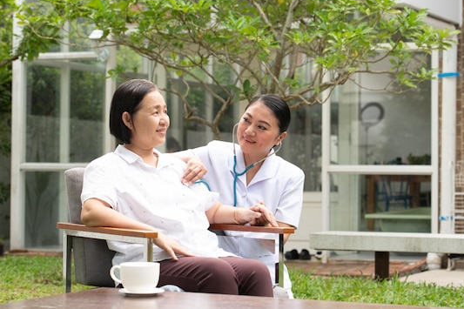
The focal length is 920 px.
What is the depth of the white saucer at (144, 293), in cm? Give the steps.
Edges: (118, 291), (164, 291)
Real size ≈ 12.0 cm
Size in the image = 164 - 118 = 46 px
Depth = focal length · real size / size in the image = 920 · 12.0 / 46 = 240.0 cm
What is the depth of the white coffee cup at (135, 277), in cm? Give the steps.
Edges: (110, 276), (159, 276)
Real size ≈ 12.8 cm
Size in the image = 159 - 110 = 49 px
Depth = focal length · real size / size in the image = 920 · 12.8 / 49 = 240.3 cm
